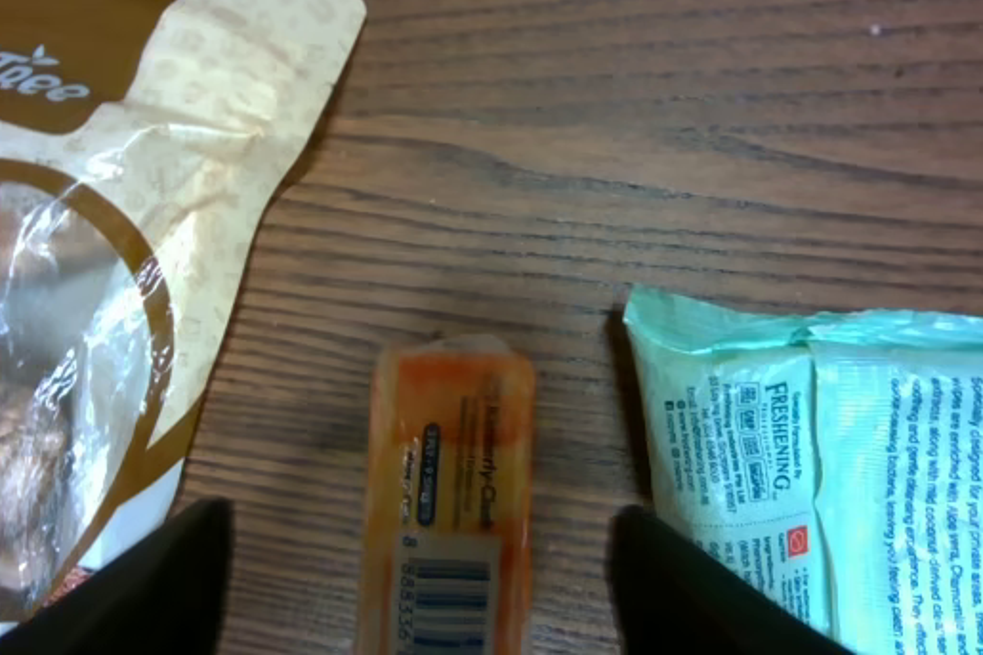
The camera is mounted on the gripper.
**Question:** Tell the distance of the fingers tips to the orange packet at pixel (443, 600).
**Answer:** roughly 0.4 inches

